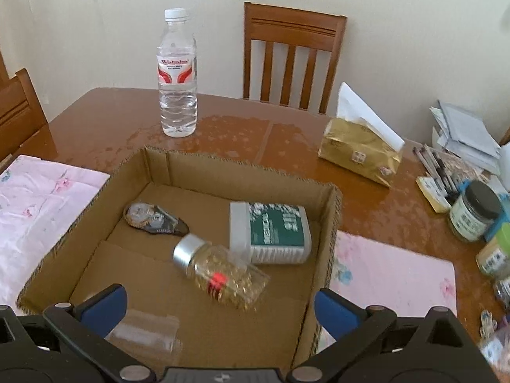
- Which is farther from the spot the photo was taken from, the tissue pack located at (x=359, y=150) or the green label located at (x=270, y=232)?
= tissue pack
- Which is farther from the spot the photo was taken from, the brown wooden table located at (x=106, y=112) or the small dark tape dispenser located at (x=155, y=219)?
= brown wooden table
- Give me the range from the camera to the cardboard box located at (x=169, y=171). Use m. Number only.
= 0.367
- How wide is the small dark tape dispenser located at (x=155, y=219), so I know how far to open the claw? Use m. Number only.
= 0.033
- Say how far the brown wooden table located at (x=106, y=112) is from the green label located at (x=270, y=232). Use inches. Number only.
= 18.4
